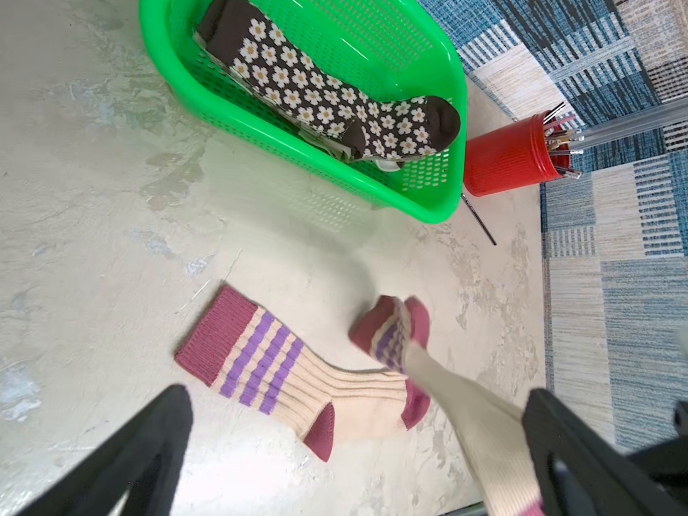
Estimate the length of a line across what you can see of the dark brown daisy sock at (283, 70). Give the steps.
Actual size ≈ 29.0 cm
Opposite edges: (198, 25), (436, 153)
Size in pixels = √((436 - 198)² + (153 - 25)²) = 270 px
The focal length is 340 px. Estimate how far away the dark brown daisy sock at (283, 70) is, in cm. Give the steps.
Depth = focal length × actual size / size in pixels = 340 × 29.0 / 270 = 36.5 cm
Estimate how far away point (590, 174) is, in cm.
83.8
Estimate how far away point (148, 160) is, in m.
0.301
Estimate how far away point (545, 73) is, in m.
0.697
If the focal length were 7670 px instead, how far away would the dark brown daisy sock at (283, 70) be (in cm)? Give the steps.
Depth = focal length × actual size / size in pixels = 7670 × 29.0 / 270 = 823.8 cm
